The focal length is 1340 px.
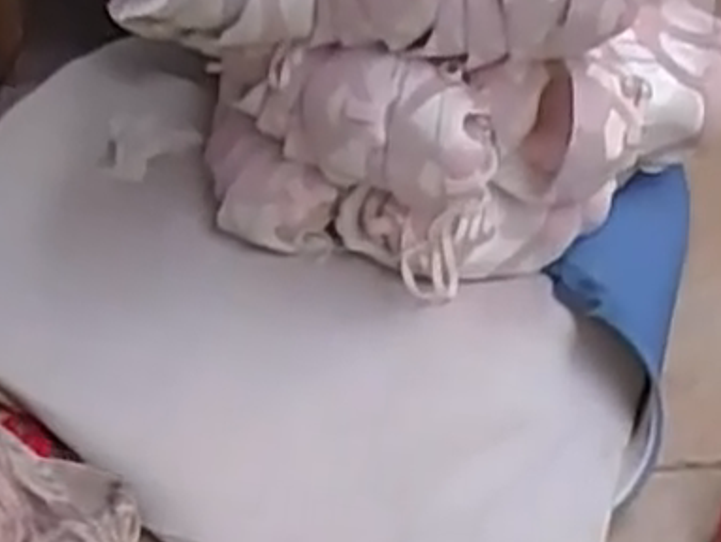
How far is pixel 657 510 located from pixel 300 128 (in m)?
0.459

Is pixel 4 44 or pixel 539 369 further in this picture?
pixel 4 44

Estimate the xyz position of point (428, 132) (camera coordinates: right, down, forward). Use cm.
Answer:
(5.8, -11.9, 114.8)

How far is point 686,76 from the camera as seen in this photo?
49.37 inches

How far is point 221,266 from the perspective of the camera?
1.371 meters

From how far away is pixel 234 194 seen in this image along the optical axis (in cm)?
132.1

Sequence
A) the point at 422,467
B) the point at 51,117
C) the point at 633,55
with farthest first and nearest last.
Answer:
the point at 51,117
the point at 633,55
the point at 422,467

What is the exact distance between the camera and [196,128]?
143.0 centimetres

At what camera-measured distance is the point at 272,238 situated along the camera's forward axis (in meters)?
1.295

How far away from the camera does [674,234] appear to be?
126.7 centimetres

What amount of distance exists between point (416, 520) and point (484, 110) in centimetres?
36.9

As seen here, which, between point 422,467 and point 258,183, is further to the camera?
point 258,183

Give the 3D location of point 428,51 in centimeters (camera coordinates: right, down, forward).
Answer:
(5.9, -19.0, 115.7)

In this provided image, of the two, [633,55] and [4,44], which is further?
[4,44]

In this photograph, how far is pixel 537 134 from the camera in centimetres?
122.2

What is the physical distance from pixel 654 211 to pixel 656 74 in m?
0.135

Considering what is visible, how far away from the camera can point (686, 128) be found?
126.0 centimetres

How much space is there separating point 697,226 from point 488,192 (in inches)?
9.64

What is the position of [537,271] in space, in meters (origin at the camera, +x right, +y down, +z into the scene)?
(0.165, 0.001, 1.244)

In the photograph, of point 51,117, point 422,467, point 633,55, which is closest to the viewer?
point 422,467

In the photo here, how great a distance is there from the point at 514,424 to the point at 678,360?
0.647 ft

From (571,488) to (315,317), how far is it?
1.208 feet

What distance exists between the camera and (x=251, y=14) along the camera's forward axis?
1.138 metres
